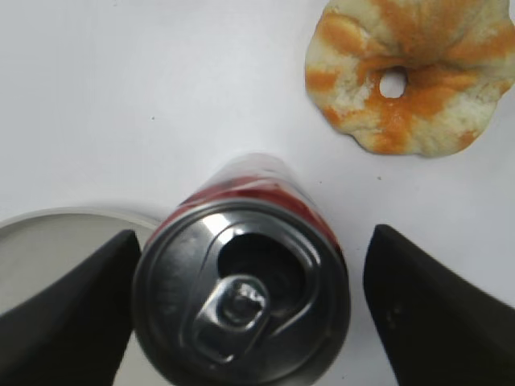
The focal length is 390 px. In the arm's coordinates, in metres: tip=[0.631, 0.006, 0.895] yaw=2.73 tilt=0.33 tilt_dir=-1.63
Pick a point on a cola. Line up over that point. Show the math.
Cola: pixel (241, 297)
Where the gripper would land: (255, 261)
Error right in the picture ≈ 0.000 m
Error up in the picture ≈ 0.002 m
Picture right, in the arm's axes = (cos(yaw), sin(yaw)) = (cos(2.73), sin(2.73)) = (-0.916, 0.400)
Picture up, in the arm's axes = (-sin(yaw), cos(yaw)) = (-0.400, -0.916)
Move = error right × picture right + error up × picture up = 0.000 × (-0.916, 0.400) + 0.002 × (-0.400, -0.916) = (-0.001, -0.002) m
New position = tip + move = (0.631, 0.006) + (-0.001, -0.002) = (0.630, 0.004) m
Length of the move = √((-0.001)² + (-0.002)²) = 0.002 m
Lined up before the move (within 0.02 m)? 0.002 < 0.02, so yes
